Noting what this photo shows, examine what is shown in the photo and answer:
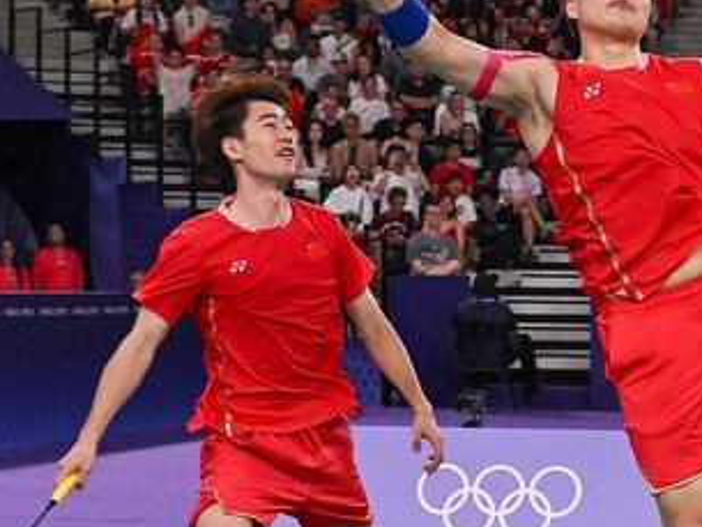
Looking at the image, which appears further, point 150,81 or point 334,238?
point 150,81

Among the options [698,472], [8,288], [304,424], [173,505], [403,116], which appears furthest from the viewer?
[403,116]

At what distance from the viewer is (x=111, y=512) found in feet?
45.5

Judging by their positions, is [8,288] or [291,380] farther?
[8,288]

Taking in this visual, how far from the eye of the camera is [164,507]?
14.1 m

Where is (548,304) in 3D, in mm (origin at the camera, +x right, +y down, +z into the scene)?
(1886, 396, 21223)

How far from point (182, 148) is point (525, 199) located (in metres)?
4.05

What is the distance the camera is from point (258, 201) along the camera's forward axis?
6.92 m

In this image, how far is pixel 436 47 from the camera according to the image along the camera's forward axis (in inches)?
217

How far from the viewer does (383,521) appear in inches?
428

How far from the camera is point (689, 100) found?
5.67m

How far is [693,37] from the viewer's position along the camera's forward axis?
2671 centimetres

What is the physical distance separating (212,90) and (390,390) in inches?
554

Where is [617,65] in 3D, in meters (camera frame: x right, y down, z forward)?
(0.69, -0.51, 5.73)

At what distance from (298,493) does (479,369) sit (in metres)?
12.8

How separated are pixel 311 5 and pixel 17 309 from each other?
8.07 metres

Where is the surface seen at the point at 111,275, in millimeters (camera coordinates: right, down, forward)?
(-2339, 112, 22073)

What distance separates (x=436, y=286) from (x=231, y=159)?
43.2 ft

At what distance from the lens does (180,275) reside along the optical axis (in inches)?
265

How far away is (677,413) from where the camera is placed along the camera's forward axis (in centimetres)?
542

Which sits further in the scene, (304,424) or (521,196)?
(521,196)

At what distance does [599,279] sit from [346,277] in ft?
5.05

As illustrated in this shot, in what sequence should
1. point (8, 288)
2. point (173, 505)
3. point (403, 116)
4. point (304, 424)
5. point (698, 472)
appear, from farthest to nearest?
point (403, 116) → point (8, 288) → point (173, 505) → point (304, 424) → point (698, 472)
